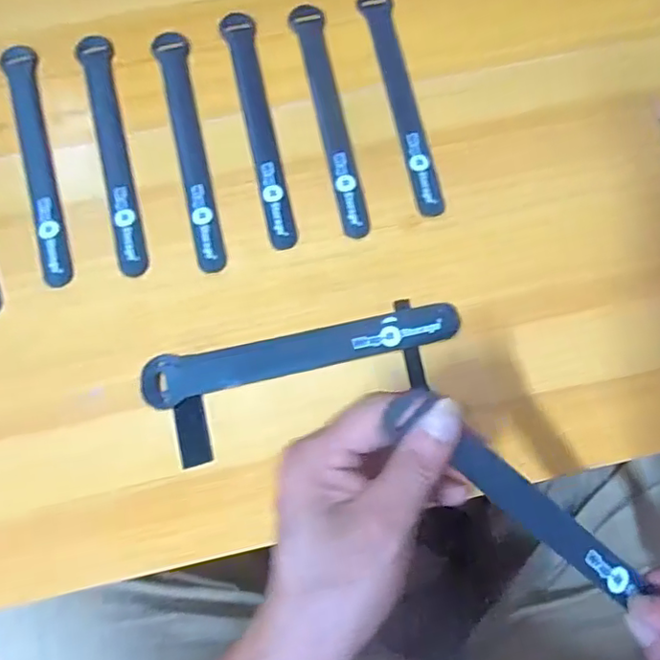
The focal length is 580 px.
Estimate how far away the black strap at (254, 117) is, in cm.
41.2
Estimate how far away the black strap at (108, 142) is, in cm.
40.8
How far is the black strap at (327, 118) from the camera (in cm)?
41.5
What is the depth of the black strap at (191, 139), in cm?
41.1
